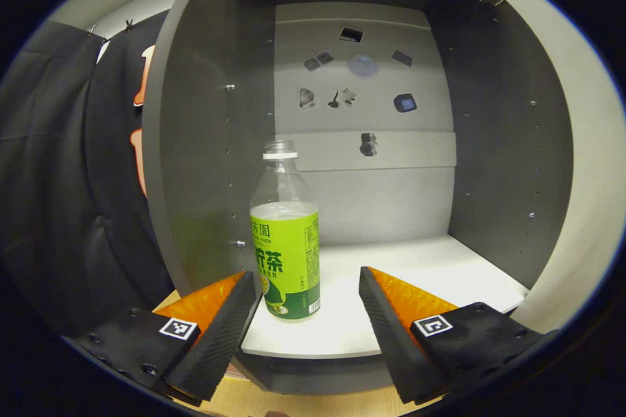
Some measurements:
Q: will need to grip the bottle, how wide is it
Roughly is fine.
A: ~6 centimetres
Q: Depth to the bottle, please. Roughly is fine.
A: ~17 centimetres
